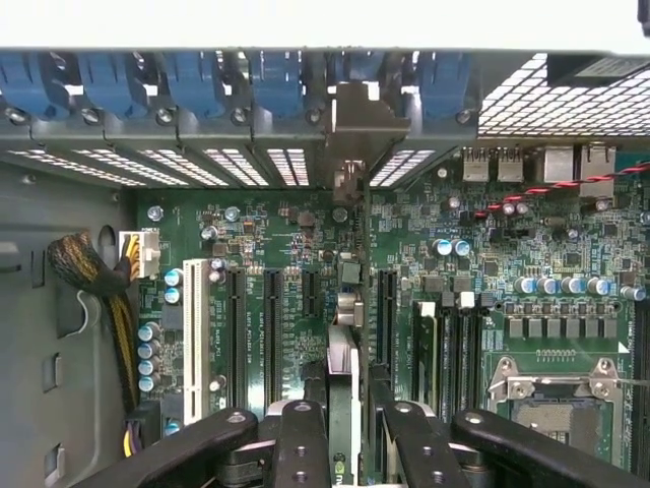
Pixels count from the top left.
- For this image, determine the depth of the spot at (616, 358). Answer in a sentence.
- The spot at (616, 358) is at a depth of 220 mm.
- What's the range from the camera to the motherboard at (507, 254)? Answer in a sentence.
- From the lens, the motherboard at (507, 254) is about 219 mm away.
- From this vantage point, how far off is the empty processor socket at (553, 391)? Answer in a sentence.
- From the viewpoint of this photo, the empty processor socket at (553, 391) is 218 mm away.
- Which has the lower depth value, the spot at (201, 160) or the spot at (172, 384)? Answer in a sentence.
- Depth-wise, of the spot at (201, 160) and the spot at (172, 384), the nearer is the spot at (201, 160).
- So how far away from us is the spot at (527, 259) in this picture? Answer in a sentence.
- The camera's distance to the spot at (527, 259) comes out to 219 mm.
- What's the distance from my viewpoint to the spot at (222, 382)? Answer in a sentence.
- Looking through the camera, the spot at (222, 382) is about 215 mm away.
